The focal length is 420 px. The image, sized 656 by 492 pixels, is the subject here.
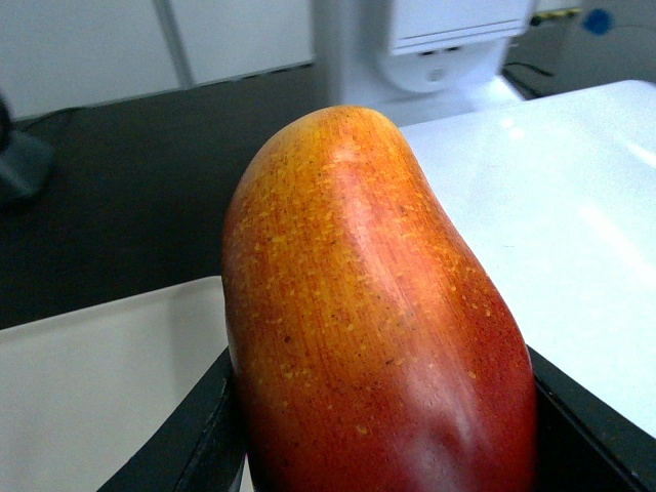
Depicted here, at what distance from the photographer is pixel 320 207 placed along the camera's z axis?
0.074m

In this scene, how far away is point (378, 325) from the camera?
0.217ft

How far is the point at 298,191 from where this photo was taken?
7.7cm

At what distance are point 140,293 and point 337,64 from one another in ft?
0.851

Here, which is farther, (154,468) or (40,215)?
(40,215)

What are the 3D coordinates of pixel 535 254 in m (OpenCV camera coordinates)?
(0.119, 0.000, 0.248)

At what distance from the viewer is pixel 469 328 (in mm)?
72

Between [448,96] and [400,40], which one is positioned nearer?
[400,40]

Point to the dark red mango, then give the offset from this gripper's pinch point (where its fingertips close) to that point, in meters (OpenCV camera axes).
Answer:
[369, 328], offset (-0.004, -0.011, -0.034)

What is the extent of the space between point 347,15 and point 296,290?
1.077ft

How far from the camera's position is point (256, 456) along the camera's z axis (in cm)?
7.4

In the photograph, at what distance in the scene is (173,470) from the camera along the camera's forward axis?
6.2 centimetres

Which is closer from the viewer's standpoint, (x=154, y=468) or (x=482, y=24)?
(x=154, y=468)

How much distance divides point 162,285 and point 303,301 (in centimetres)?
31.0

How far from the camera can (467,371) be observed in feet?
0.221

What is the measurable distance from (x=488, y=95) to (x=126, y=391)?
0.402 meters

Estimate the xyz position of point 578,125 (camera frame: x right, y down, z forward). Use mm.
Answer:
(194, -106, 333)

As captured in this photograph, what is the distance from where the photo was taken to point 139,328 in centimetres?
31.5
